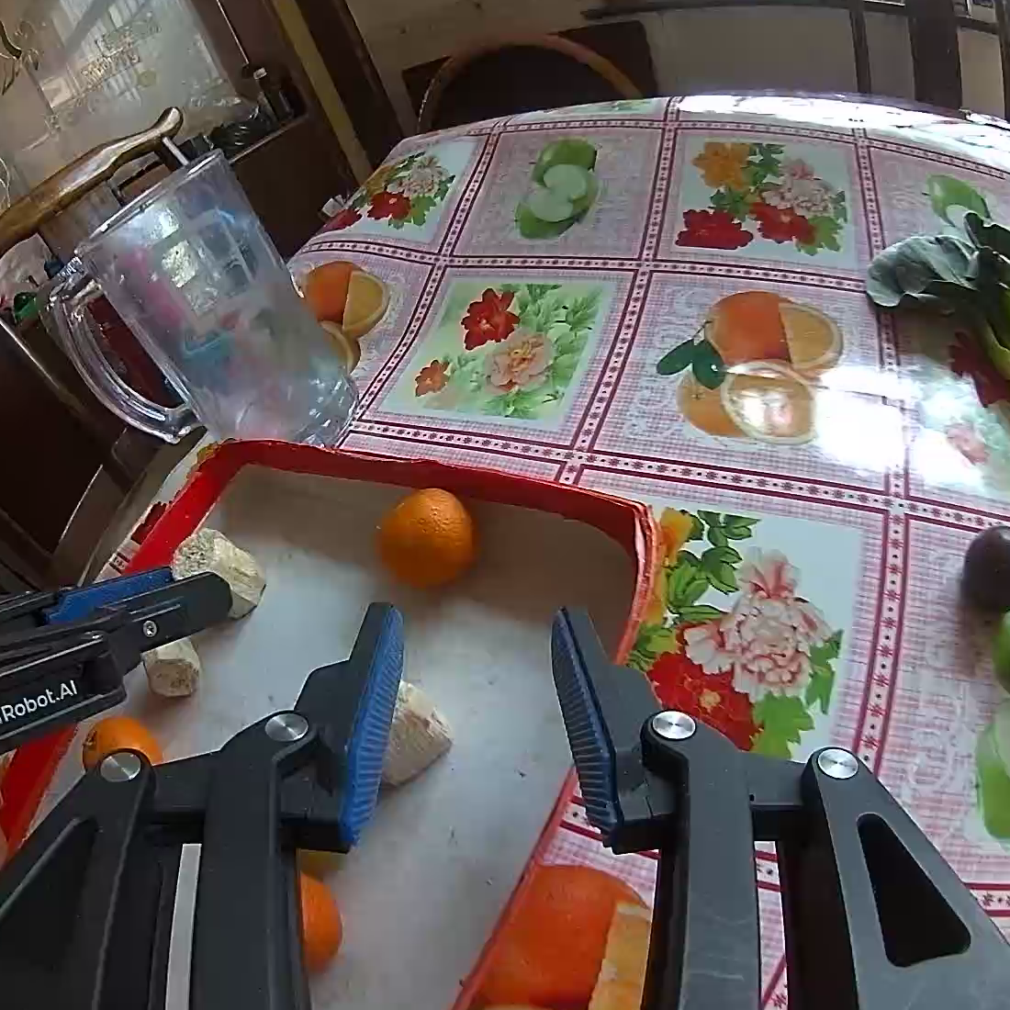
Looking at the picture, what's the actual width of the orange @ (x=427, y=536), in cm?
3.2
